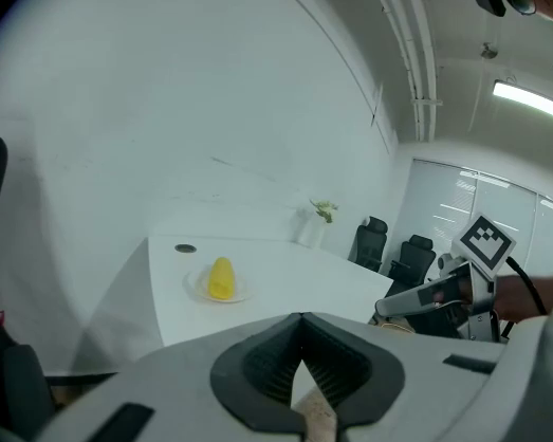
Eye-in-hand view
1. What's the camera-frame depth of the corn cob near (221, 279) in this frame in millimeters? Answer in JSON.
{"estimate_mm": 288}
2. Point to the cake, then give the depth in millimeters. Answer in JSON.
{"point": null, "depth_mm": null}
